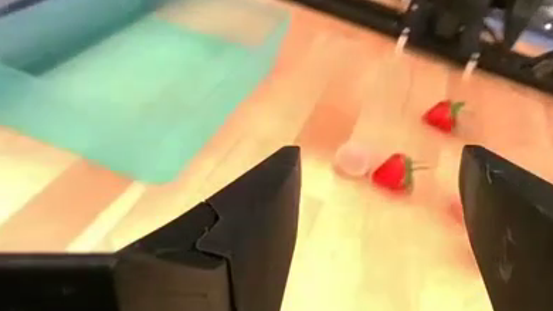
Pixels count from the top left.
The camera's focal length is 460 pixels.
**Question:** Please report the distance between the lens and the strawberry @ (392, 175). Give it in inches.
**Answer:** 16.3 in.

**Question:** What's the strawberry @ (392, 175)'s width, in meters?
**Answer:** 0.033 m.

